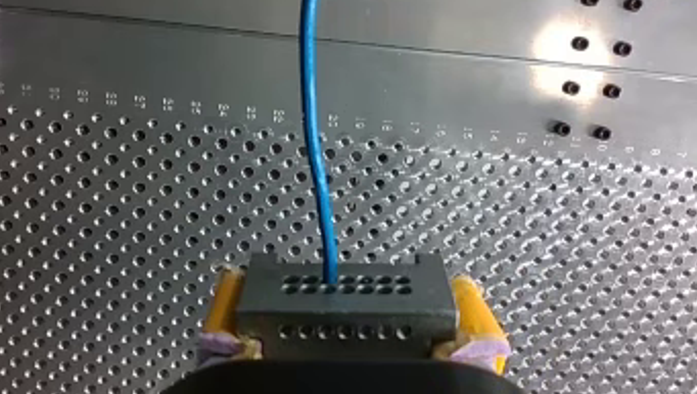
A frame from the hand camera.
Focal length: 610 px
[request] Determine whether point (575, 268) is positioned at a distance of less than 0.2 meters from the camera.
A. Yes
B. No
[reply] B.
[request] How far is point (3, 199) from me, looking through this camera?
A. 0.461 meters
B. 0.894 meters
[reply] A.
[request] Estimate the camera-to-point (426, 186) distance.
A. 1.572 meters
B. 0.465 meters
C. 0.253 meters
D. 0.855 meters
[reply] B.
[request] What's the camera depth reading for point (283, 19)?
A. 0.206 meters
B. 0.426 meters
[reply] B.
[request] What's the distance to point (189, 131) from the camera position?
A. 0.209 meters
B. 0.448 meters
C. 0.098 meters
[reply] B.
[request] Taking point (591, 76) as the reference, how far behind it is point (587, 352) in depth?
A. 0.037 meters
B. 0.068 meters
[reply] B.
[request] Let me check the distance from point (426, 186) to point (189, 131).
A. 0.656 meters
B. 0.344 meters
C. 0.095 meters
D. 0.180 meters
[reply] D.
